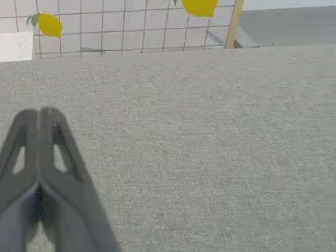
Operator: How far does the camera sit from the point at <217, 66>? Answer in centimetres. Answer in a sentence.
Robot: From the lens, the point at <217, 66> is about 43.2 cm away.
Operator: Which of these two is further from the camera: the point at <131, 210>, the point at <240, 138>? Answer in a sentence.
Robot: As for the point at <131, 210> and the point at <240, 138>, the farther away is the point at <240, 138>.
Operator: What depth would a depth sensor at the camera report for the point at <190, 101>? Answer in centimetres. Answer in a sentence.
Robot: The estimated depth of the point at <190, 101> from the camera is 37.5 cm.
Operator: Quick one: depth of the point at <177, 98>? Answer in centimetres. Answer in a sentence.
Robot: From where the picture was taken, the point at <177, 98> is about 37.5 cm away.
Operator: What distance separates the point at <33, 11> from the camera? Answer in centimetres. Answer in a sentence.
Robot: The camera is separated from the point at <33, 11> by 86.1 cm.
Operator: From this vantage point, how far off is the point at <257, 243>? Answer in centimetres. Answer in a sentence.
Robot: Along the camera's viewing axis, the point at <257, 243> is 26.9 cm out.
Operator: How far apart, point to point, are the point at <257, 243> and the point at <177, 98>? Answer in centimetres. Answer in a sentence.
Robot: Going straight from the point at <257, 243> to the point at <177, 98> covers 14.6 cm.
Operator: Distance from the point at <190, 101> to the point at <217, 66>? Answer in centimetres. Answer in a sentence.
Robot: The point at <217, 66> and the point at <190, 101> are 7.4 cm apart.
